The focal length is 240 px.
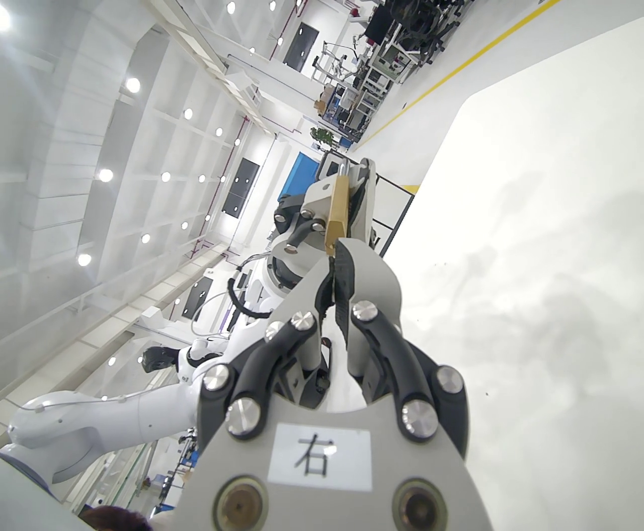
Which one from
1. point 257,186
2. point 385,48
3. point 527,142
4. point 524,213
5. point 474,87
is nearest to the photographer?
point 524,213

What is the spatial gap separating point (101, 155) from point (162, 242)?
245.7 centimetres

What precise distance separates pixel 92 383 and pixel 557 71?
19.076 feet

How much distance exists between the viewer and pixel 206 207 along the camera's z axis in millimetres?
6259

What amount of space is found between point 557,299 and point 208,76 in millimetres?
6000

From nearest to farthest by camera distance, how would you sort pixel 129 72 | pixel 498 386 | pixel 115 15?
pixel 498 386, pixel 115 15, pixel 129 72

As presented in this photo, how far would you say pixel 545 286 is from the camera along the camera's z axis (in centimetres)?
22.1

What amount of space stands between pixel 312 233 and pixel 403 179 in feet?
9.03

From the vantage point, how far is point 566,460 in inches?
5.90

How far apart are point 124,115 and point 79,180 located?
1.09 m

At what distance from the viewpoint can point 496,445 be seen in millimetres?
202

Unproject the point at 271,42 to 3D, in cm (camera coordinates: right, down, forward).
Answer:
(-135.0, -519.0, 571.0)

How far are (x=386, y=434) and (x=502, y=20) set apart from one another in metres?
3.26

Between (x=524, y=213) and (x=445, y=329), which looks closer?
(x=524, y=213)

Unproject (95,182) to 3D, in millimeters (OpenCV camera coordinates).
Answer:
(-3250, -976, 3137)

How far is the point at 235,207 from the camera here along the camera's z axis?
6303mm

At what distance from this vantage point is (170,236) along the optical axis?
541.7 cm

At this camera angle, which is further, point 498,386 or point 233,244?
point 233,244

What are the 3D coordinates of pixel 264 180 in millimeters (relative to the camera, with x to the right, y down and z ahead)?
(-1596, -1866, 6249)

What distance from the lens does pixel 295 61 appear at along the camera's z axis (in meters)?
5.91

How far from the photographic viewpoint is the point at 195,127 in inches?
186.36

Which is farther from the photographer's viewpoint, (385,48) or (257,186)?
(257,186)

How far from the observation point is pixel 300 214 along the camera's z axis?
178 mm
